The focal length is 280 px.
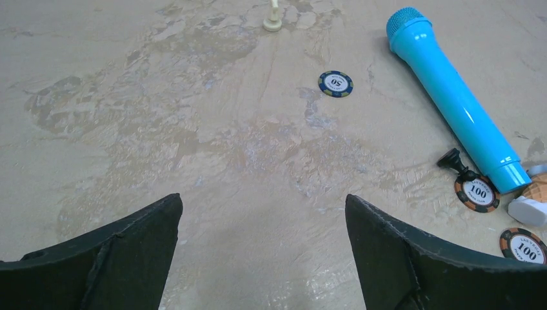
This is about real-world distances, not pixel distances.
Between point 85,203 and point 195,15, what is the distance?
26.9 centimetres

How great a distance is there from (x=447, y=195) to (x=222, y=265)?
20.7 cm

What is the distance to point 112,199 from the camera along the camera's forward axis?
0.227 metres

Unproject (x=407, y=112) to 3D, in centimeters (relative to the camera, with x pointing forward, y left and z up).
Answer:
(30.1, -14.1, 4.9)

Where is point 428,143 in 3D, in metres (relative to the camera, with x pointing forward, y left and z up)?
(0.281, -0.154, 0.014)

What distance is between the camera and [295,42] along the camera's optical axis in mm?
349

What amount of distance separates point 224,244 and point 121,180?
10.6 centimetres

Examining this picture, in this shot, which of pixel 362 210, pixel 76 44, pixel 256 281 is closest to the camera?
pixel 362 210

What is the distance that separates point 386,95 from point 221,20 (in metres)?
0.230

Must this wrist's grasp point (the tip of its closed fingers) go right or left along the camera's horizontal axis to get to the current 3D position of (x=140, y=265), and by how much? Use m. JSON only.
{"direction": "left", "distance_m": 0.044}

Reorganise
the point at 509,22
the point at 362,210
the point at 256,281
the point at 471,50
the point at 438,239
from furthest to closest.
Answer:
1. the point at 509,22
2. the point at 471,50
3. the point at 256,281
4. the point at 362,210
5. the point at 438,239

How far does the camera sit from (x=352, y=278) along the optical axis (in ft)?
0.687

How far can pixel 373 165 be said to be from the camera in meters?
0.263

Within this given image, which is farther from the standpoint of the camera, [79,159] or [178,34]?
[178,34]

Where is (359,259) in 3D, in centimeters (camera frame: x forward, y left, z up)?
(12.5, -3.7, -4.6)

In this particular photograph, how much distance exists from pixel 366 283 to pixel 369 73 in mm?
271

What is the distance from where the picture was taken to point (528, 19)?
419mm

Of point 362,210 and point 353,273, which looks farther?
point 353,273

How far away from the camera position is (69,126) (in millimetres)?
260

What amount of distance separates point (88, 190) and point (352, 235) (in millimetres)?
217

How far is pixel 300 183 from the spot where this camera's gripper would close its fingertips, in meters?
0.103

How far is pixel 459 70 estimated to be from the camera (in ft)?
1.133

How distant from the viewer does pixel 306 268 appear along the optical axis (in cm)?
21.1

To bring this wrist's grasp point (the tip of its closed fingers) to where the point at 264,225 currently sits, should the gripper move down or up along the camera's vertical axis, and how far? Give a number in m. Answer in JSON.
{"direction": "down", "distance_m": 0.031}

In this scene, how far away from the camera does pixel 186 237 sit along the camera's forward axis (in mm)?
216

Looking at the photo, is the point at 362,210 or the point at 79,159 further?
the point at 79,159

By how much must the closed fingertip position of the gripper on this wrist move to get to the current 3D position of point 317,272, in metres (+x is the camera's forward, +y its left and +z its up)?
(0.061, -0.038, -0.063)
